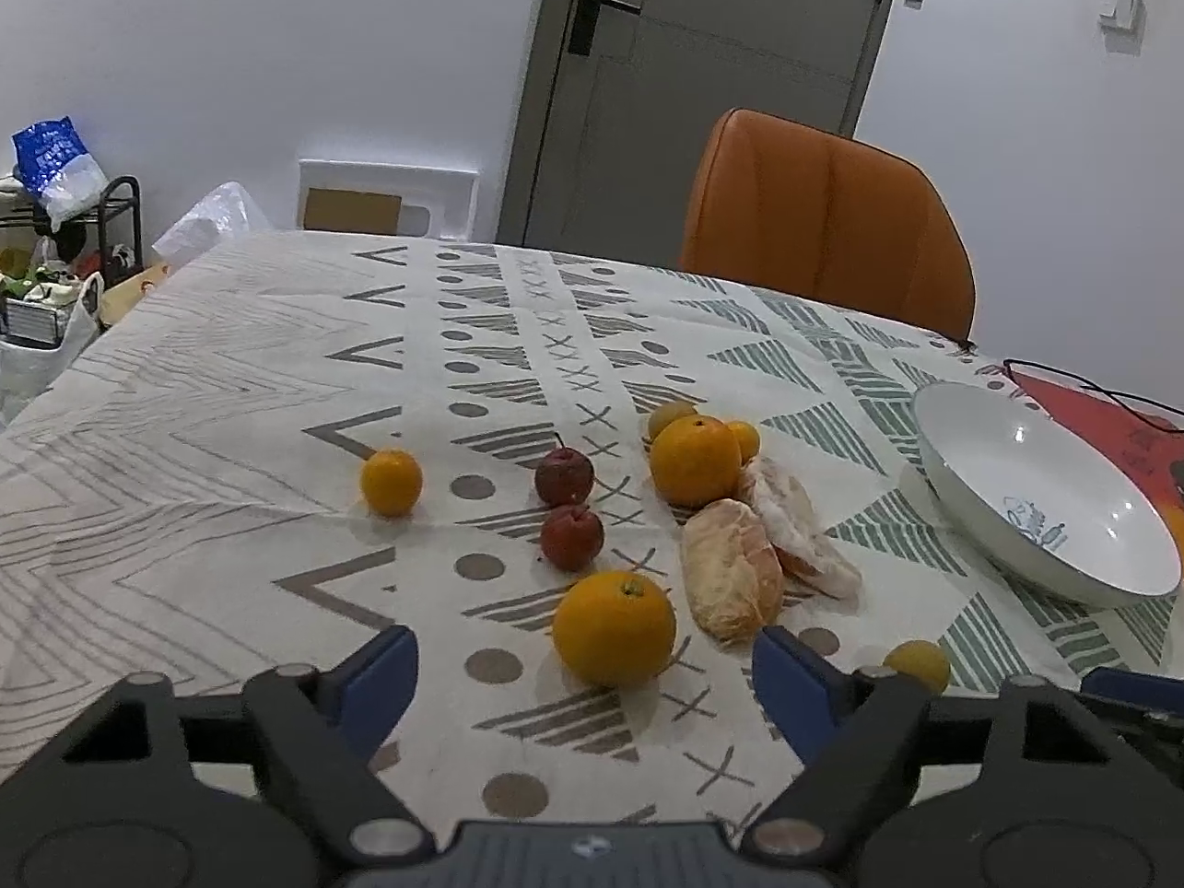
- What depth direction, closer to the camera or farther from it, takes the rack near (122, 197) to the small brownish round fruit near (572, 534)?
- Closer
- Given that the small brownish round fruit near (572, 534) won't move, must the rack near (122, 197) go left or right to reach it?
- Right
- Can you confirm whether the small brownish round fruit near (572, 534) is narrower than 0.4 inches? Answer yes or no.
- No
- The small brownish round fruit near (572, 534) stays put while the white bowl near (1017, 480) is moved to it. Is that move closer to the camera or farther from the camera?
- Closer
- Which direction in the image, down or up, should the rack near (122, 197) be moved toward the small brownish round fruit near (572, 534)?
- Down
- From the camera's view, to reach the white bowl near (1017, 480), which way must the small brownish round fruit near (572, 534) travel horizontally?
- Right
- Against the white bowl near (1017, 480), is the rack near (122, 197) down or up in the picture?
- Up
